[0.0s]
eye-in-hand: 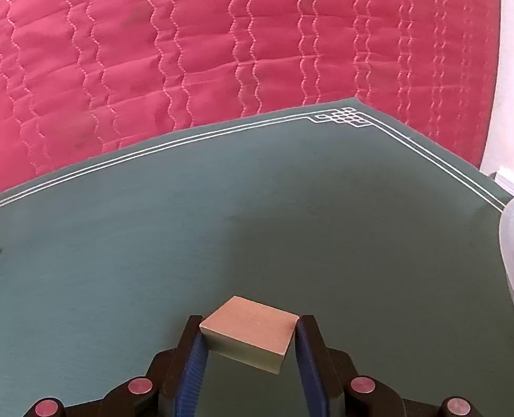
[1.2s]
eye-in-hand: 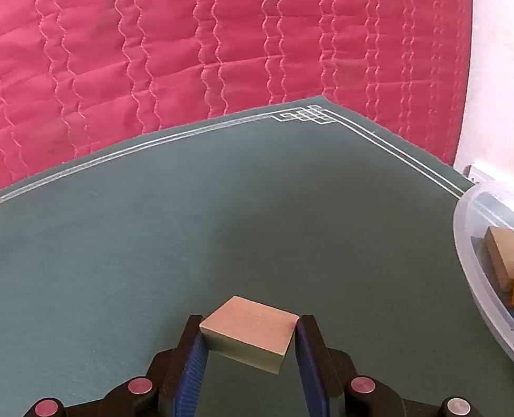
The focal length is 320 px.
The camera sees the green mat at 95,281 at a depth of 208mm.
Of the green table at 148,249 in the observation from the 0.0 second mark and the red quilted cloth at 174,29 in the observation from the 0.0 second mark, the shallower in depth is the green table.
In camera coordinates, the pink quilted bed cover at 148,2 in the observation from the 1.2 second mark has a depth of 330mm.
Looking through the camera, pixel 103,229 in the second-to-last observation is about 254mm away.
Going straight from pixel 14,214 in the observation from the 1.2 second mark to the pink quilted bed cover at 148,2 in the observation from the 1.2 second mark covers 297mm.
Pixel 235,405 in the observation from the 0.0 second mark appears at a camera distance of 134mm.
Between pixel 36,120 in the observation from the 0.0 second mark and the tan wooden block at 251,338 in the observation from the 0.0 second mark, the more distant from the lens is pixel 36,120 in the observation from the 0.0 second mark.
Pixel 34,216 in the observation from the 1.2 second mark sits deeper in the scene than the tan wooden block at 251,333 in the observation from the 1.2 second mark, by 178mm.
